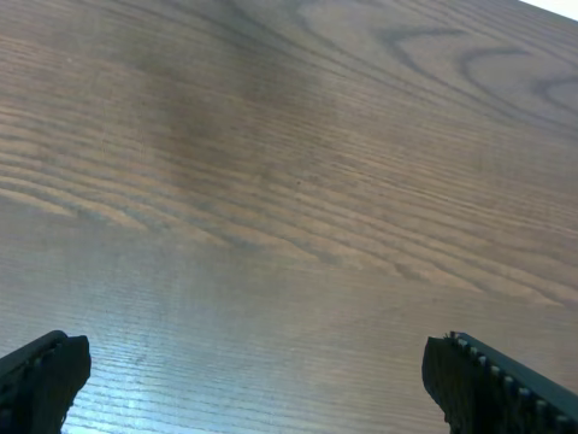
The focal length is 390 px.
nearest to cam (the spot at pixel 511,368|the spot at pixel 343,256) ... The spot at pixel 511,368
camera depth of the spot at pixel 481,271 ... 0.427 metres
viewer distance to the spot at pixel 358,376 ... 0.373 metres
point-to-point distance the spot at pixel 177,74–the spot at pixel 458,57 ... 0.312 metres
range the spot at pixel 481,271 to the spot at pixel 343,256 ... 0.157 metres
far object the spot at pixel 177,74 vs the spot at pixel 458,57 ... The spot at pixel 458,57
est. distance the spot at pixel 511,368 to the spot at pixel 9,333 ... 0.347 metres
distance from camera to the spot at pixel 9,333 ... 0.292 metres
